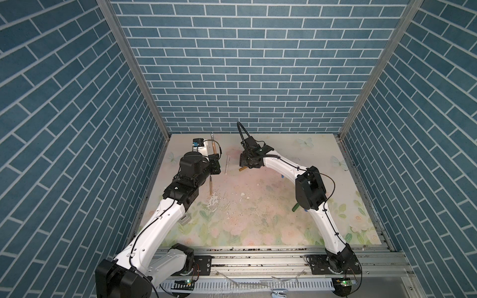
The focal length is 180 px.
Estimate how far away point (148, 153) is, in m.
1.04
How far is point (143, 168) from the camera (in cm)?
99.6
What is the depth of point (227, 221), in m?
0.87
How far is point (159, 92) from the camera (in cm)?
102.0
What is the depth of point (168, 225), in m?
0.48
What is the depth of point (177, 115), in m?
1.15
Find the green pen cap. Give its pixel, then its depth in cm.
(295, 207), 91.1 cm
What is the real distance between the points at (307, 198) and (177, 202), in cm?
40.4
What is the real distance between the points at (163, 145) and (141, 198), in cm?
39.2
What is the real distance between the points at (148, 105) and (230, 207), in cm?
74.4
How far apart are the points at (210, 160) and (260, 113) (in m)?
0.58
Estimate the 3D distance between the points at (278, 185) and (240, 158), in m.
0.26
